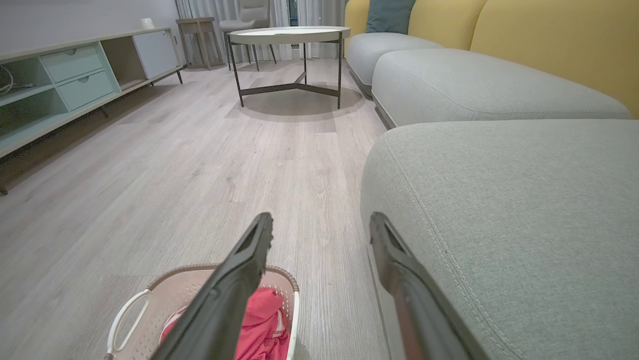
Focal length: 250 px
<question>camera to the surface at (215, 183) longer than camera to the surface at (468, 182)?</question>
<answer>Yes</answer>
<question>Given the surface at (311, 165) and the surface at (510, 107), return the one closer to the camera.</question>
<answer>surface at (510, 107)</answer>
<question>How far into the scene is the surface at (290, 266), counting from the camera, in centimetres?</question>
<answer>67.2</answer>
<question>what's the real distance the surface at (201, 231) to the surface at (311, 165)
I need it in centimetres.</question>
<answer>52.2</answer>
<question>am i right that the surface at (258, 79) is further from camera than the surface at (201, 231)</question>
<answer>Yes</answer>
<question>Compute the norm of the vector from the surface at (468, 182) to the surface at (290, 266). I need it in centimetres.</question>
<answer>49.0</answer>
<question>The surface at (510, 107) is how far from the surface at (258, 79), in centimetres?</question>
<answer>249.2</answer>
